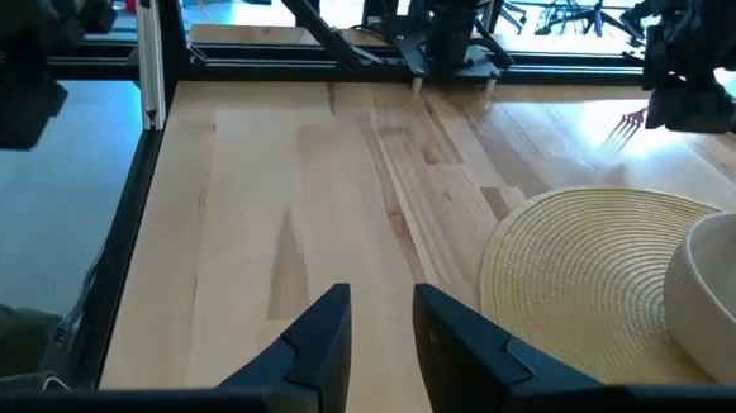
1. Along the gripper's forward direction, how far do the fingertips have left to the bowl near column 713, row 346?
11.7 cm
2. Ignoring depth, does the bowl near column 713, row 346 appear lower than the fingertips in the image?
Yes
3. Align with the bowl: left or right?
Right
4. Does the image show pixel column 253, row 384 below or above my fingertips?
Below
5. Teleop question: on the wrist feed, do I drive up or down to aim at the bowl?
Down
